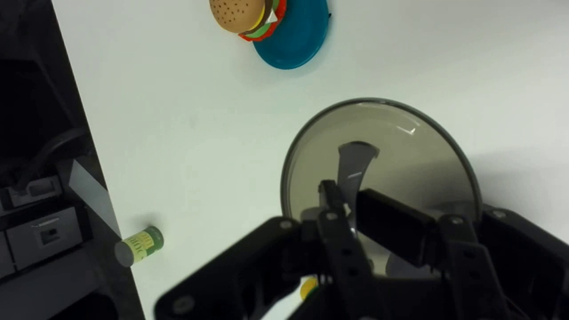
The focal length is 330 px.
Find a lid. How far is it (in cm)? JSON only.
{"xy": [372, 130], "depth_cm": 17.0}
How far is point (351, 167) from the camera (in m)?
0.168
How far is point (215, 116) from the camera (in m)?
0.454
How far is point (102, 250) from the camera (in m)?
2.231
